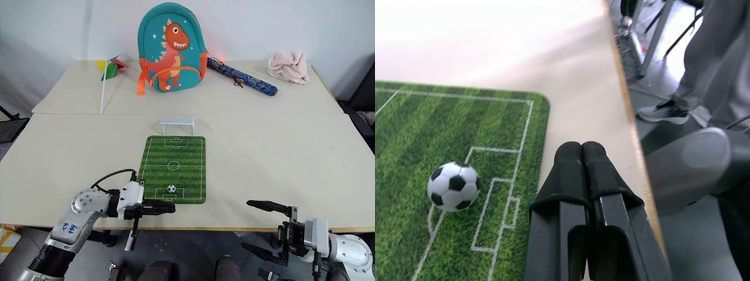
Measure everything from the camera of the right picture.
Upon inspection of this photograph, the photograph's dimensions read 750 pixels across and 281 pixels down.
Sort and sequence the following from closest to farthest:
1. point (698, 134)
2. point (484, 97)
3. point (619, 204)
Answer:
1. point (619, 204)
2. point (484, 97)
3. point (698, 134)

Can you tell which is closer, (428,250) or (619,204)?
(619,204)

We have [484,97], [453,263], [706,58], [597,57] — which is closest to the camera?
[453,263]

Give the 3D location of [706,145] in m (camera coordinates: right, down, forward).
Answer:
(0.194, 0.005, 0.309)

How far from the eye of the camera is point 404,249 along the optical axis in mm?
103

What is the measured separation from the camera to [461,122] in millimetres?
161

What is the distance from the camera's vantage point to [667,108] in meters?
1.144

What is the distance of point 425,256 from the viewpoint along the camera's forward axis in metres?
0.102

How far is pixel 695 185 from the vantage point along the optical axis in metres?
0.319

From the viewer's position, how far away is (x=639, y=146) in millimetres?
152

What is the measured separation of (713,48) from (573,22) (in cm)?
77.4

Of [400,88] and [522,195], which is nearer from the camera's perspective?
[522,195]

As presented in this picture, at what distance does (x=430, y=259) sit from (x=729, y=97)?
0.950 m

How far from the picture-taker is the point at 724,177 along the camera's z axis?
0.292m

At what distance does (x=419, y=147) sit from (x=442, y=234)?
0.212 ft

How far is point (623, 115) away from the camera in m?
0.173

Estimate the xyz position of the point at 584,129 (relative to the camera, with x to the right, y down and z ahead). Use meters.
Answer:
(0.016, -0.009, 0.161)

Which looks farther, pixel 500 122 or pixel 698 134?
pixel 698 134

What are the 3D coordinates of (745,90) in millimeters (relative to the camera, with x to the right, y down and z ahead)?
(589, -167, 736)

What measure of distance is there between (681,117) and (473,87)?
114.1cm

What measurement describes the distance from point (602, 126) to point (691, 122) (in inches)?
46.37

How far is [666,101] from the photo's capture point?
49.65 inches

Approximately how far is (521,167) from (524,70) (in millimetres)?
111
